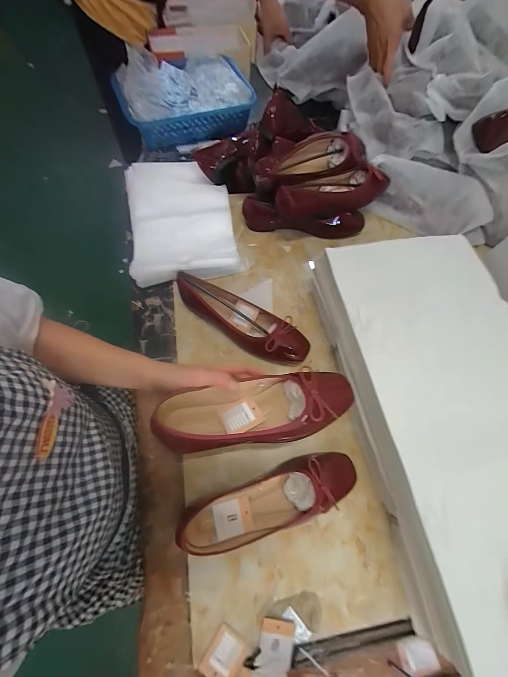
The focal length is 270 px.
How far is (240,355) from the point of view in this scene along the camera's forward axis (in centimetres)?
49.5

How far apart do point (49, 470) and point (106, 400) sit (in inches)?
9.51

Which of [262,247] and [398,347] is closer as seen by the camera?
[398,347]

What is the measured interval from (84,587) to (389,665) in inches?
16.29

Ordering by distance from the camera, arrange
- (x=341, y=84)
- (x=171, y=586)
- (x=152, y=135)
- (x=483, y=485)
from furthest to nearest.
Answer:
(x=341, y=84), (x=152, y=135), (x=171, y=586), (x=483, y=485)

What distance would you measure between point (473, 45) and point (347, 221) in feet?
1.22

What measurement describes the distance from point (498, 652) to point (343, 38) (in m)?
1.15

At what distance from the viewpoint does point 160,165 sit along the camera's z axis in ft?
2.09

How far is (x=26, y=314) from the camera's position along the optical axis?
12.80 inches

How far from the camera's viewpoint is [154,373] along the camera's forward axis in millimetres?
353

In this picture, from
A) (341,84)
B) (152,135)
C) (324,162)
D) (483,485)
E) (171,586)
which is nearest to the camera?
(483,485)

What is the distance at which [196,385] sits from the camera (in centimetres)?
34.3

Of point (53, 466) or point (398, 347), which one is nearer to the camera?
point (53, 466)

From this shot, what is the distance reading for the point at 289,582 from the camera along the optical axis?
0.37 meters

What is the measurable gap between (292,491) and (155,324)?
372 mm

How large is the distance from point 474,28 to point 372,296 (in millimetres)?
567

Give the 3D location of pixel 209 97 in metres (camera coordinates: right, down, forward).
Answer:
(-0.110, -0.596, 0.677)

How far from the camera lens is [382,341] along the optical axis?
399 millimetres

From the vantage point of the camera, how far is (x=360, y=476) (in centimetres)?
42.6

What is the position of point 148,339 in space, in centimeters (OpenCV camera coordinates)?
(-19.7, 0.3, 51.4)

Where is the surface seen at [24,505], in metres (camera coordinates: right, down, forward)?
(-0.185, 0.135, 0.221)

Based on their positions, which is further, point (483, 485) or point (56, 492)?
point (483, 485)

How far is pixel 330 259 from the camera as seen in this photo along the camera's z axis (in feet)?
1.51
